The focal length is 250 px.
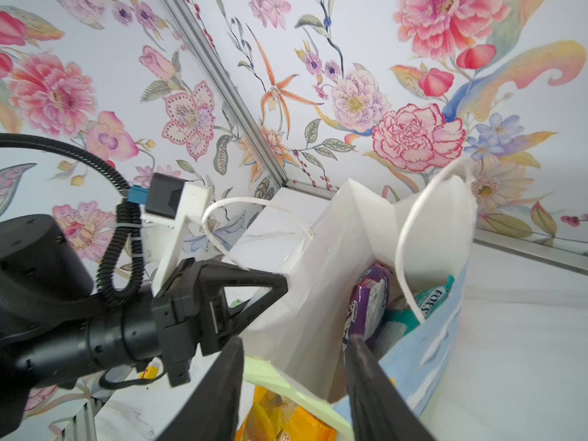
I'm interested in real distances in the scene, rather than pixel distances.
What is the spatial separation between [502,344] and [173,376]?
0.41 m

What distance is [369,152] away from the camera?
0.51 m

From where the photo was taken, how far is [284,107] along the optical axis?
22.62 inches

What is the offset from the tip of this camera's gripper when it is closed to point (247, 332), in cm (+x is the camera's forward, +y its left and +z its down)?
(13.8, 4.2, 5.1)

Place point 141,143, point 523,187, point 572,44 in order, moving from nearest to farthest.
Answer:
point 572,44 → point 523,187 → point 141,143

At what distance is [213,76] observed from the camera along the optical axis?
60.1cm

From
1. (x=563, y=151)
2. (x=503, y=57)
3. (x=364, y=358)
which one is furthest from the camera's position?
(x=563, y=151)

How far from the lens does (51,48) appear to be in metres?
0.42

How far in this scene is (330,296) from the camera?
30.3 centimetres

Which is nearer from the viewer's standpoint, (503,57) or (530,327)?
(503,57)

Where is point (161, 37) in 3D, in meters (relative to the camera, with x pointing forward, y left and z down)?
(0.522, 0.290, -0.376)

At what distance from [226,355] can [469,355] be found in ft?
1.31

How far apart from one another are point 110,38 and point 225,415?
25.61 inches

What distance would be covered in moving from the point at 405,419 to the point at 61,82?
65.7cm

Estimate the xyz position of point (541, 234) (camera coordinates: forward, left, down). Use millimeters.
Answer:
(400, -398, 20)

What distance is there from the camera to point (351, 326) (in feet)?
1.00

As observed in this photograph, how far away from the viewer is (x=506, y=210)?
0.41 meters

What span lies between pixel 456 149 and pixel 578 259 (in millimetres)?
228

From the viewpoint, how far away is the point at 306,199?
2.322ft

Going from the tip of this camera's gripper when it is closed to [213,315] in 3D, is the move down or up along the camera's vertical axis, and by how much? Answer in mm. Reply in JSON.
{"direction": "down", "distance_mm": 30}

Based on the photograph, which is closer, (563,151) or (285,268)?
(285,268)

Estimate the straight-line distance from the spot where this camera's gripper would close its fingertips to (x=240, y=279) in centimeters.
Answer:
13.5

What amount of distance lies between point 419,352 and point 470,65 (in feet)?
1.06

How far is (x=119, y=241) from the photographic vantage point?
0.635 feet

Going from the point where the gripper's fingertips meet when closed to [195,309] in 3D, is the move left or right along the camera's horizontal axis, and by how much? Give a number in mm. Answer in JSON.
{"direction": "left", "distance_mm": 71}

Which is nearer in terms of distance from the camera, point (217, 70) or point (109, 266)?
point (109, 266)

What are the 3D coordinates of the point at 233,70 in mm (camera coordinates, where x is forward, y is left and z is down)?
(584, 146, -341)
